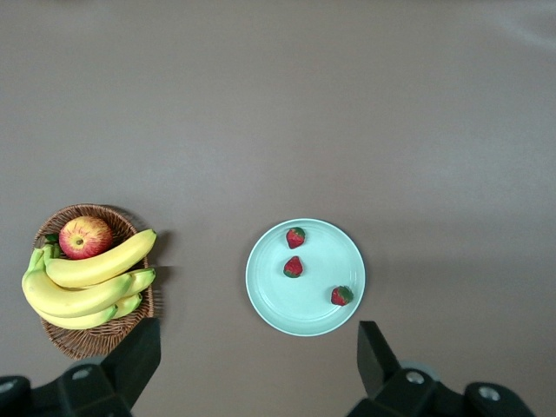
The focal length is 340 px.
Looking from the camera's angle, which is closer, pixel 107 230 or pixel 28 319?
pixel 107 230

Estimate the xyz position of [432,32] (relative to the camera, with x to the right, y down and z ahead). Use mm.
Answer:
(252, -298, 554)

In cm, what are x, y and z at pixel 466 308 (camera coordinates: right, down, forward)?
(31.8, 16.6, 57.3)

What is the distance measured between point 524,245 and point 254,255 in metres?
0.46

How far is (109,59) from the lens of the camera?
1.905ft

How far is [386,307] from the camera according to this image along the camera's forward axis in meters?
0.58

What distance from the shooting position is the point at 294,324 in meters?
0.58

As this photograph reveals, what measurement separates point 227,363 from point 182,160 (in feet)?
1.21

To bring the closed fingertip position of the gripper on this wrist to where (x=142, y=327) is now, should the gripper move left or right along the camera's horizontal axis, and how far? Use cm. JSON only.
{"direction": "left", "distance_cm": 4.5}

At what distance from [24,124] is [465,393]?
740 mm

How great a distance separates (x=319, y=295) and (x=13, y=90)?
2.123 feet

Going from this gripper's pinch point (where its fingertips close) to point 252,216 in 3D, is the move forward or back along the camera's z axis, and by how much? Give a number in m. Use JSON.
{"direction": "forward", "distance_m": 0.421}

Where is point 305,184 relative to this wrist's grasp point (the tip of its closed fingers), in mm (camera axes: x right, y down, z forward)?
(52, -110, 413)

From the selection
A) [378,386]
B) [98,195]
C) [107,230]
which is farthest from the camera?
[98,195]

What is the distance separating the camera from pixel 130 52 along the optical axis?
57.8 cm

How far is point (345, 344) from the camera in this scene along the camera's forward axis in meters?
0.59

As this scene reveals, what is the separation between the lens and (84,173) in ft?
1.95

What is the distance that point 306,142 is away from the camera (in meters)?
0.57

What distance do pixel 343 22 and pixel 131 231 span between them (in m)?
0.50

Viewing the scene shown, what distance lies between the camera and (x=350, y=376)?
0.59 meters

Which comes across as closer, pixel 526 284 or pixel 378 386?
pixel 378 386

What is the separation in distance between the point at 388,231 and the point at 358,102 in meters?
0.22

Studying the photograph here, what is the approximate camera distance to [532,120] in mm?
553

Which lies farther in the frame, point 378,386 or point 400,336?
point 400,336

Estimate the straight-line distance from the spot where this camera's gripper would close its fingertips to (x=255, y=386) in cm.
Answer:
50.1

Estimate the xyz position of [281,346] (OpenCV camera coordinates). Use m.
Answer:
(0.001, 0.236, 0.592)

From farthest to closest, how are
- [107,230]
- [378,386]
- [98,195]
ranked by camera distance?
[98,195], [107,230], [378,386]
